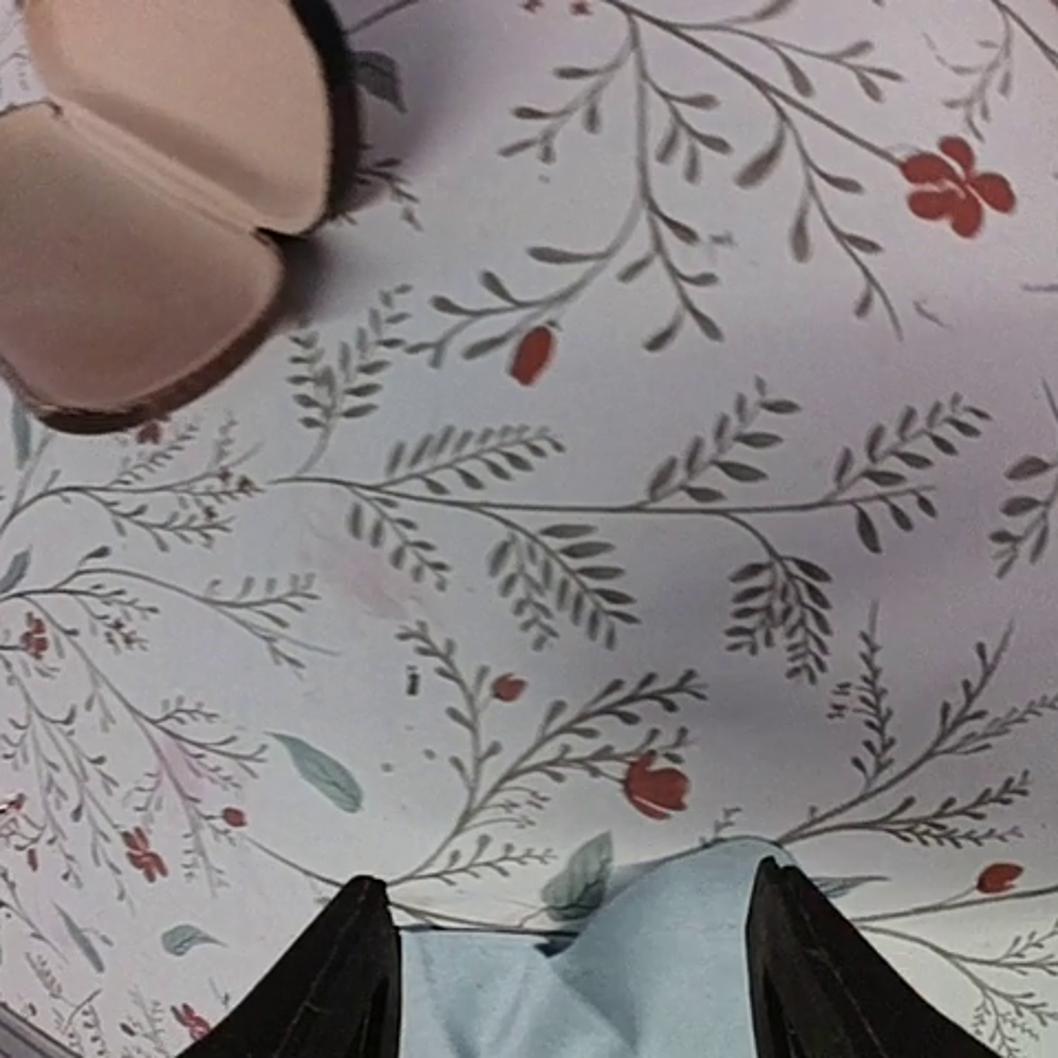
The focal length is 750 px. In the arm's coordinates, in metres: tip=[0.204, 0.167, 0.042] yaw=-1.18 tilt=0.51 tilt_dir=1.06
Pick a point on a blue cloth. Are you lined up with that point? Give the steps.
Blue cloth: at (651, 981)
Spot straight below the gripper: (641, 804)
Error right in the picture ≈ 0.003 m
Error up in the picture ≈ -0.041 m
Picture right, in the arm's axes = (cos(yaw), sin(yaw)) = (cos(-1.18), sin(-1.18)) = (0.381, -0.925)
Picture up, in the arm's axes = (-sin(yaw), cos(yaw)) = (0.925, 0.381)
Move = error right × picture right + error up × picture up = 0.003 × (0.381, -0.925) + (-0.041) × (0.925, 0.381) = (-0.037, -0.018) m
New position = tip + move = (0.204, 0.167) + (-0.037, -0.018) = (0.167, 0.149) m
Distance to move = √((-0.037)² + (-0.018)²) = 0.041 m
Lined up (within 0.02 m)? 0.041 ≥ 0.02, so no
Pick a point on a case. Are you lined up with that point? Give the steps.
Case: at (102, 225)
Spot straight below the gripper: (641, 804)
Error right in the picture ≈ -0.117 m
Error up in the picture ≈ 0.122 m
Picture right, in the arm's axes = (cos(yaw), sin(yaw)) = (cos(-1.18), sin(-1.18)) = (0.381, -0.925)
Picture up, in the arm's axes = (-sin(yaw), cos(yaw)) = (0.925, 0.381)
Move = error right × picture right + error up × picture up = -0.117 × (0.381, -0.925) + 0.122 × (0.925, 0.381) = (0.068, 0.155) m
New position = tip + move = (0.204, 0.167) + (0.068, 0.155) = (0.272, 0.322) m
Distance to move = √(0.068² + 0.155²) = 0.169 m
Lined up (within 0.02 m)? 0.169 ≥ 0.02, so no
